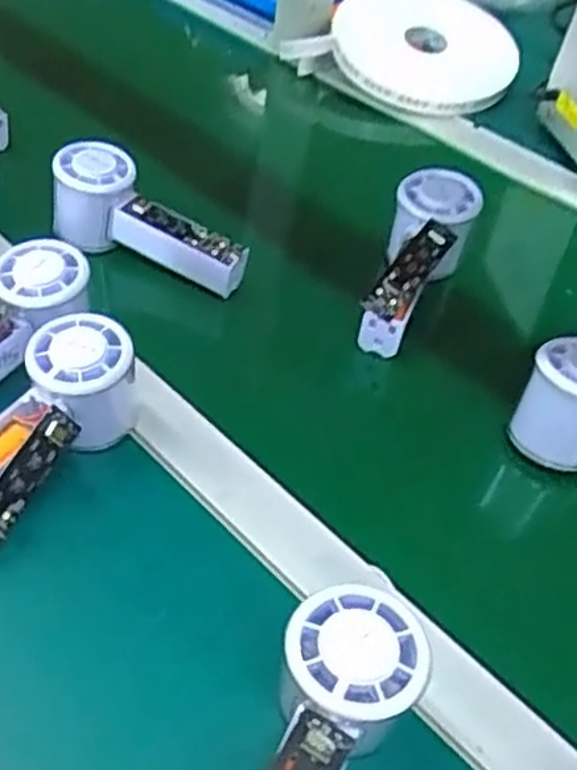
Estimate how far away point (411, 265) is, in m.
0.553
